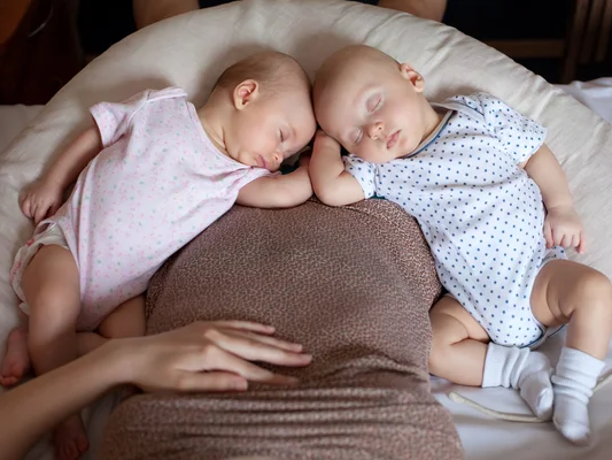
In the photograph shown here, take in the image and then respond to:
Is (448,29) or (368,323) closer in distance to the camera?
(368,323)

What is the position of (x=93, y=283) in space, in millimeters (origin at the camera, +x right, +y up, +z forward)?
(-324, -81, 1116)

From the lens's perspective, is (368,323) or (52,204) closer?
(368,323)

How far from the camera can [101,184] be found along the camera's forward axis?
1.14 meters

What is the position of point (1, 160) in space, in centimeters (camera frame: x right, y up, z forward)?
(-53, 12, 128)

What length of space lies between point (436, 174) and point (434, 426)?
19.4 inches

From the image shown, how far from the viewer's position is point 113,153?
3.82 ft

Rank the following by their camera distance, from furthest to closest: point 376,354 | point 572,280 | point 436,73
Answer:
point 436,73, point 572,280, point 376,354

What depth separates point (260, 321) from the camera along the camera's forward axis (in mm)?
924

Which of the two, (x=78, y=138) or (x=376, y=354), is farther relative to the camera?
(x=78, y=138)

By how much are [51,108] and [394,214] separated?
66cm

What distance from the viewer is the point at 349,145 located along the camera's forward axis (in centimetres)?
122

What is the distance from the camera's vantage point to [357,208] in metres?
1.16

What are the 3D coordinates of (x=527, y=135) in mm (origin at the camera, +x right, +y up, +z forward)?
(376, 161, 1242)

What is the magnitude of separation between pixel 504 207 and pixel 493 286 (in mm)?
128

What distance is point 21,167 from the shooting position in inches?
49.7

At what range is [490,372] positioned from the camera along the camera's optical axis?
44.1 inches

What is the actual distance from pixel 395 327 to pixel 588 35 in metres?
1.57

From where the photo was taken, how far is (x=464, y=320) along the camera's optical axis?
1171 millimetres

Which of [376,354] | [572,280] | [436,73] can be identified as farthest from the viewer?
[436,73]

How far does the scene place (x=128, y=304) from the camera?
1.16 m

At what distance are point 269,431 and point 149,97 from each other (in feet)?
2.18

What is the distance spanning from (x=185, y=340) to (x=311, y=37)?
29.7 inches
